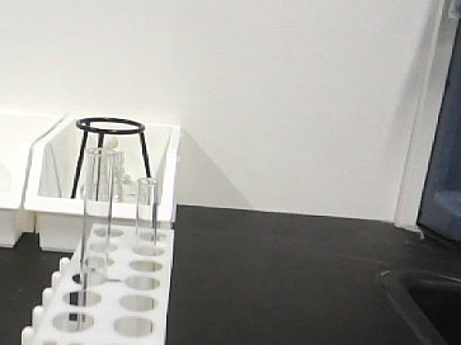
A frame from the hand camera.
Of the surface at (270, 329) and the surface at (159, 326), the surface at (159, 326) is higher.
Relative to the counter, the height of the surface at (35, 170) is 8.7 cm.
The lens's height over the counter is 26.5 cm.
